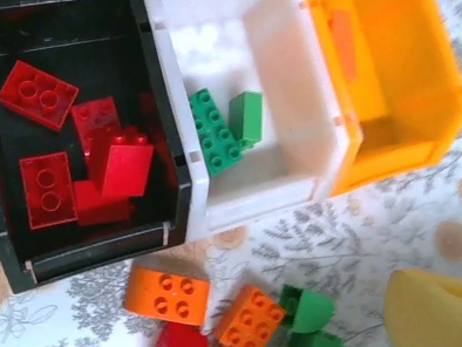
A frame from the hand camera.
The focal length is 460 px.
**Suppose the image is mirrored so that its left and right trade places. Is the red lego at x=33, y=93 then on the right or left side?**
Right.

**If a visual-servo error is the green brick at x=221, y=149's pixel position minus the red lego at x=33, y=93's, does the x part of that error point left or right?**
Right.

